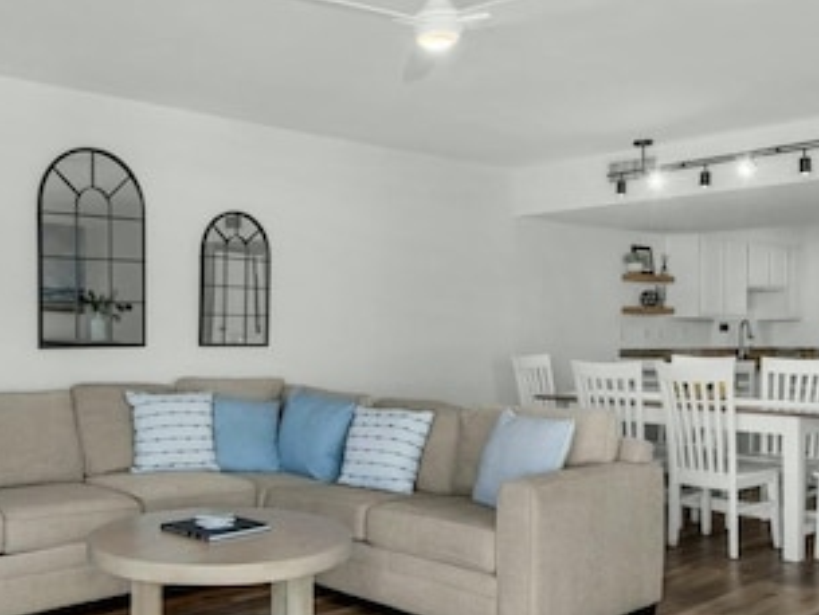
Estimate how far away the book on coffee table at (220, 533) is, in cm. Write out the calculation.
Edges: (161, 531), (269, 527)
Physical size ~ 38.4 cm
Size in pixels = sqrt((269 - 161)**2 + (531 - 527)**2) = 108 px
Focal length ~ 940 px
Depth = focal length * physical size / size in pixels = 940 * 38.4 / 108 = 334.2 cm
